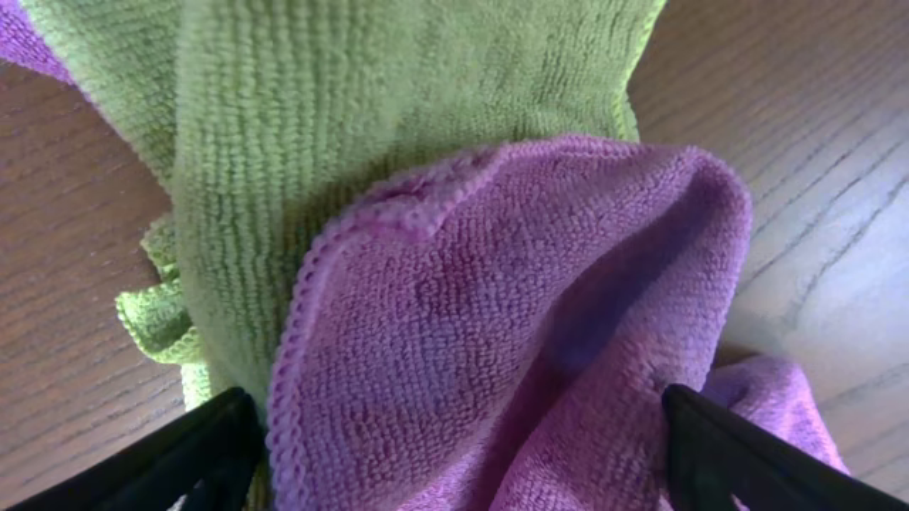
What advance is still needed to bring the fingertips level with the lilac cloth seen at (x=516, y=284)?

Looks like 0.2 inches.

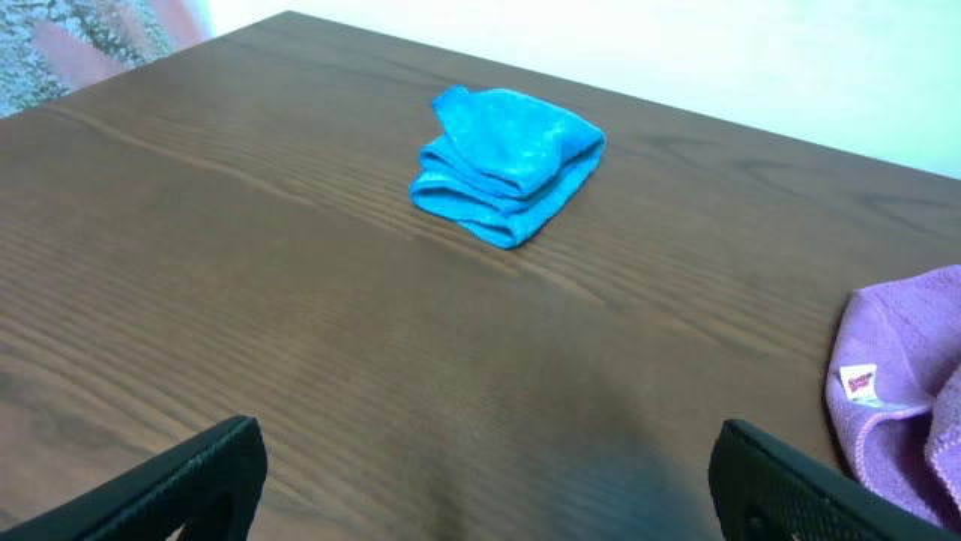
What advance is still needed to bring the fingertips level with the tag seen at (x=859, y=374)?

Looks like 6.3 inches.

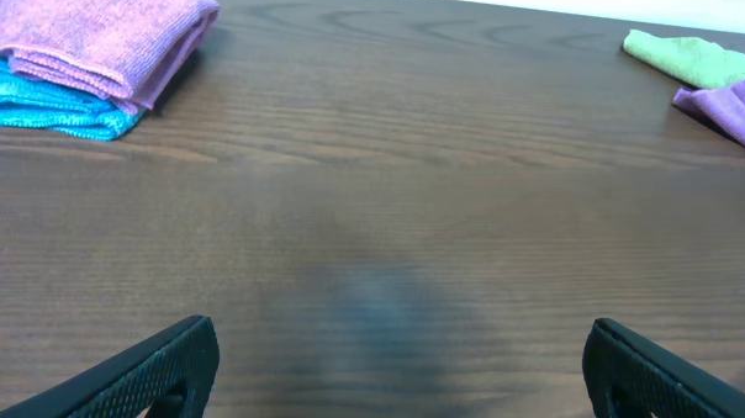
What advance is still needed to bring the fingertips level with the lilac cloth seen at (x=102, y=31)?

Looks like 9.2 inches.

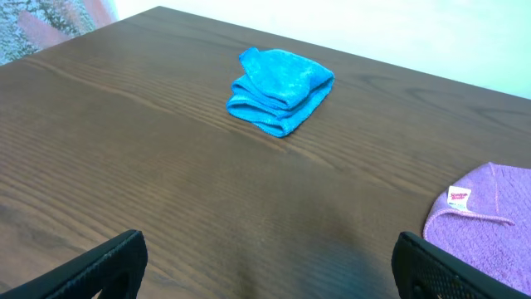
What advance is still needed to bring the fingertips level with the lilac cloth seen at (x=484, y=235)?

Looks like 5.4 inches.

